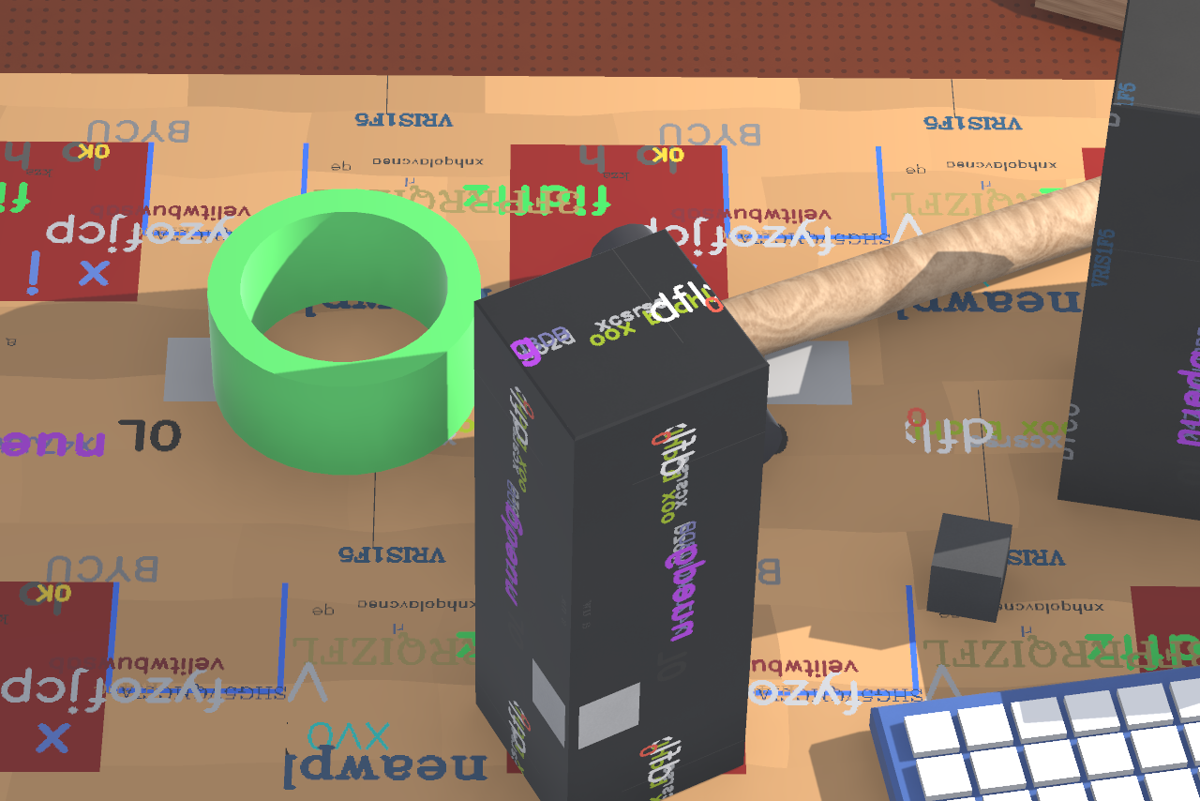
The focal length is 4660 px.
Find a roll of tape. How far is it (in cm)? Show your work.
Location: (334, 266)
Edges: (344, 188), (344, 474)
Span in the image = 474 - 188 = 286 px
True span ~ 11.0 cm
Distance from the camera = focal length * true span / span in the image = 4660 * 11.0 / 286 = 179.2 cm
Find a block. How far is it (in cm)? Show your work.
Location: (968, 567)
Edges: (960, 616), (977, 518)
Span in the image = sqrt((977 - 960)**2 + (616 - 518)**2) = 99 px
True span ~ 3.6 cm
Distance from the camera = focal length * true span / span in the image = 4660 * 3.6 / 99 = 169.5 cm
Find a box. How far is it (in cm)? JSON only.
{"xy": [616, 524], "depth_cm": 148.6}
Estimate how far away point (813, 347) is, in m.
1.75
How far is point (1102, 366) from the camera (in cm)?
164.8
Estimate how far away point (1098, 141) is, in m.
1.83
